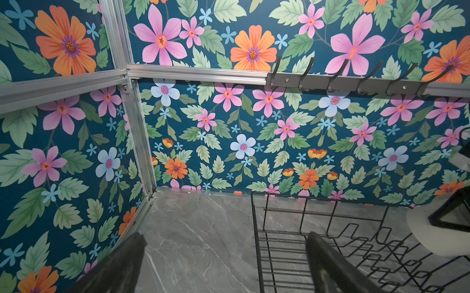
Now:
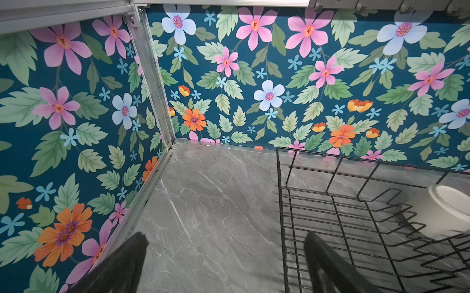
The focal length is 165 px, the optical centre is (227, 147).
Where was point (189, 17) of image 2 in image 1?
[174, 87]
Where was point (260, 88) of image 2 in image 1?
[235, 140]
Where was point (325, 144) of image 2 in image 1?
[296, 187]
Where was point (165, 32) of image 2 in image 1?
[153, 96]
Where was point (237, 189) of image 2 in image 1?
[217, 236]
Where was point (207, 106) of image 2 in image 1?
[189, 155]
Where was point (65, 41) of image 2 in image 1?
[64, 108]
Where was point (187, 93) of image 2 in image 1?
[170, 145]
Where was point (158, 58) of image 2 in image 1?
[145, 116]
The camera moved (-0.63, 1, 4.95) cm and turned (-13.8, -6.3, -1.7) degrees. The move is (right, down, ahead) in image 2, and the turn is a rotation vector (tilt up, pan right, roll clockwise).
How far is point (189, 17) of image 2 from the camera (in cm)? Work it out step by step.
Same point in image 1: (174, 87)
Lens distortion: small, but non-square pixels can throw off triangulation
Depth ~ 39.4 cm
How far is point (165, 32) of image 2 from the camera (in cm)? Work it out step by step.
Same point in image 1: (153, 96)
Lens distortion: small, but non-square pixels can throw off triangulation
Depth ~ 42.3 cm
